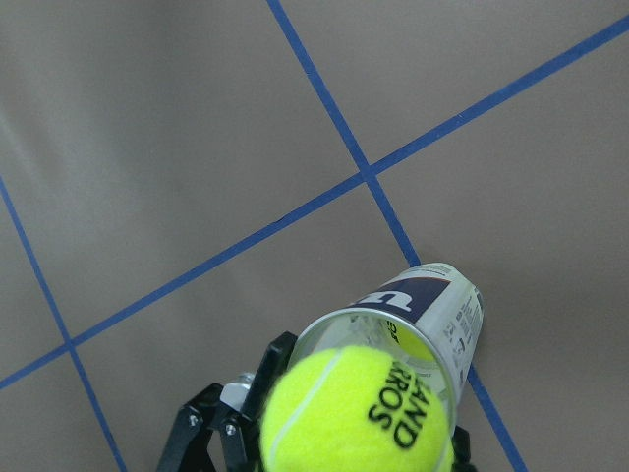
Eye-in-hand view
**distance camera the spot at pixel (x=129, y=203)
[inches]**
19.1 inches.

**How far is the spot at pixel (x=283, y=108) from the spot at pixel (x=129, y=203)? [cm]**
20.0 centimeters.

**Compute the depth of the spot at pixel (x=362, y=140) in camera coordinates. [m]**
0.398 meters.

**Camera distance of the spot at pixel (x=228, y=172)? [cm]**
44.4 centimeters.

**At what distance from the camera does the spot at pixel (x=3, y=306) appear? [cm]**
56.0 centimeters.

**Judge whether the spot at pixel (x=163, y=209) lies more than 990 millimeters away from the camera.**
No.

